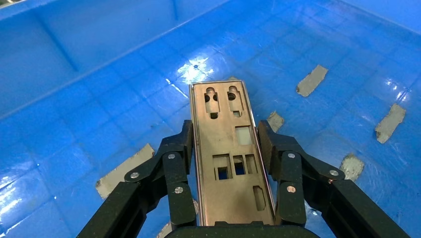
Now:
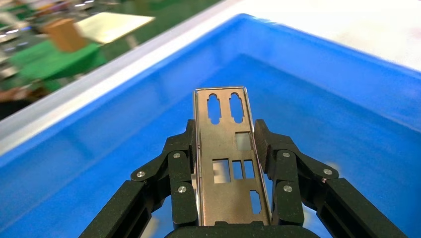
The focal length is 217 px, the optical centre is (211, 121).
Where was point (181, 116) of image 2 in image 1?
[205, 43]
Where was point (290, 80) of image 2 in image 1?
[349, 13]
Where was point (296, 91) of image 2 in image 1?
[357, 26]
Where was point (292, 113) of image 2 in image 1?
[351, 50]
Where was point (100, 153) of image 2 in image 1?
[103, 76]
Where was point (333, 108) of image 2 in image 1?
[409, 49]
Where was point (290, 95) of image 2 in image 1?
[349, 30]
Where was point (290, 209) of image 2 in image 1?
on the gripper
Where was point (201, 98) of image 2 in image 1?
moved
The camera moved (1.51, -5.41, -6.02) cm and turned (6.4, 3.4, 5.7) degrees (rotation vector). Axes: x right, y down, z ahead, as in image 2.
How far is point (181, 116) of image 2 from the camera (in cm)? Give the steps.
Match in image 1: (205, 43)
Lens distortion: small
Without the rotation = (205, 43) rotated by (-6.4, -3.4, -5.7) degrees = (186, 71)
Parallax in y = 71 - 116 = -45 px
Pixels from centre = 71 - 121 = -50 px
Depth = (focal length * move down - pixels from centre * move ahead) / parallax = (217 * (-5.41) - (-50) * (-6.02)) / (-45) = (-1173.97 - 301) / (-45) = -1474.97 / (-45) = 32.8 cm
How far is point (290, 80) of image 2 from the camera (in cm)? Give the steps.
Match in image 1: (349, 13)
Lens distortion: small
Without the rotation = (349, 13) rotated by (-6.4, -3.4, -5.7) degrees = (316, 33)
Parallax in y = 33 - 80 = -47 px
Pixels from centre = 33 - 121 = -88 px
Depth = (focal length * move down - pixels from centre * move ahead) / parallax = (217 * (-5.41) - (-88) * (-6.02)) / (-47) = (-1173.97 - 529.76) / (-47) = -1703.73 / (-47) = 36.2 cm
